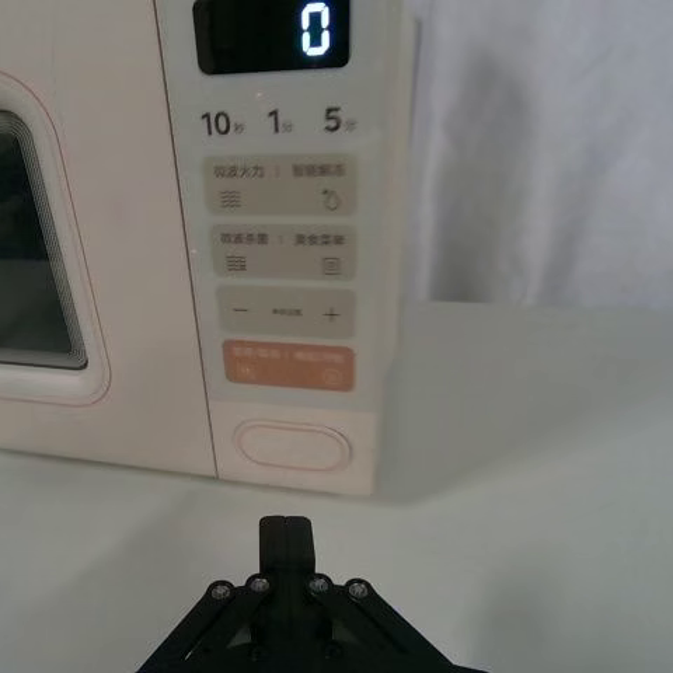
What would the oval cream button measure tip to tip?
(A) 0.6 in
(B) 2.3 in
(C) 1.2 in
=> B
